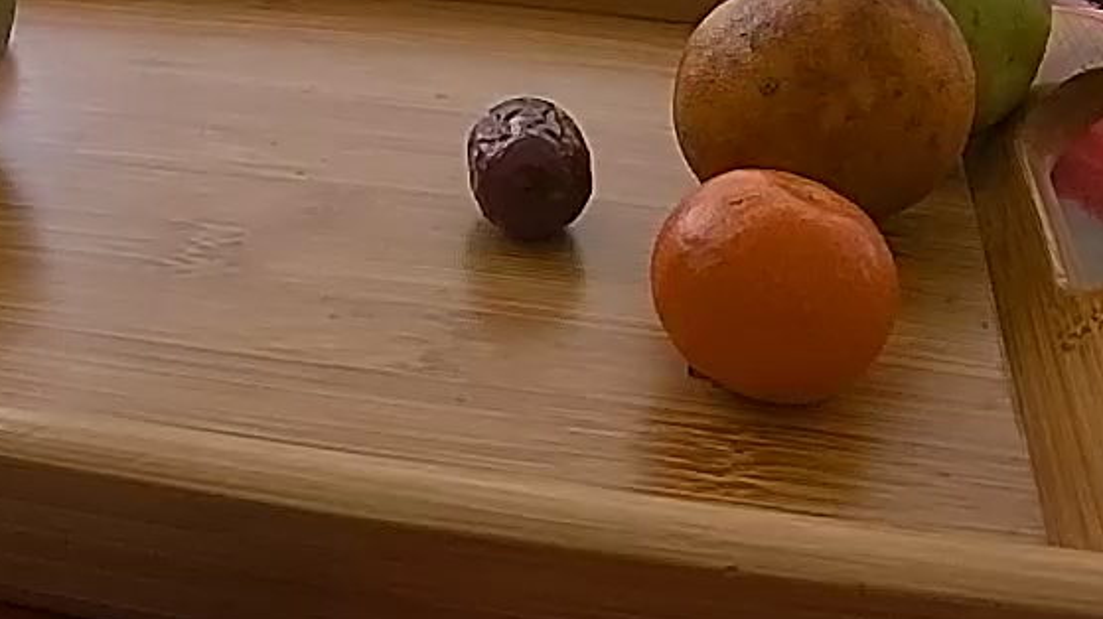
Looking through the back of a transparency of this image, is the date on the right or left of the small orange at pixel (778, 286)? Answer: right
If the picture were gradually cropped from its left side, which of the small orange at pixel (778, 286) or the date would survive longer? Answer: the small orange
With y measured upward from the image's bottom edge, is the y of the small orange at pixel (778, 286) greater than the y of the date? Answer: no
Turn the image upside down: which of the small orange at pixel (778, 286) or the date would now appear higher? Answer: the small orange
